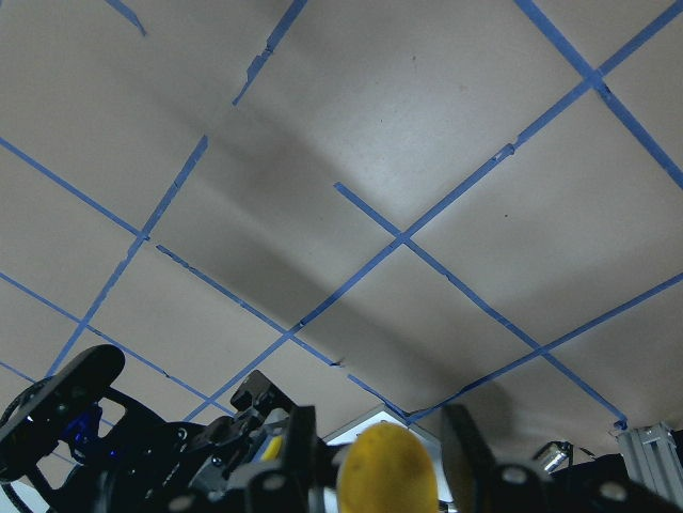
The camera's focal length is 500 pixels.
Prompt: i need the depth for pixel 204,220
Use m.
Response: 0.617

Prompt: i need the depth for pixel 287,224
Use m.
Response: 0.599

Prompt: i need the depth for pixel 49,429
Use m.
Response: 0.264

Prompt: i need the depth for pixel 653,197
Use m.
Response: 0.499

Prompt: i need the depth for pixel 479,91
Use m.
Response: 0.466

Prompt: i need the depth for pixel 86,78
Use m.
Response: 0.528

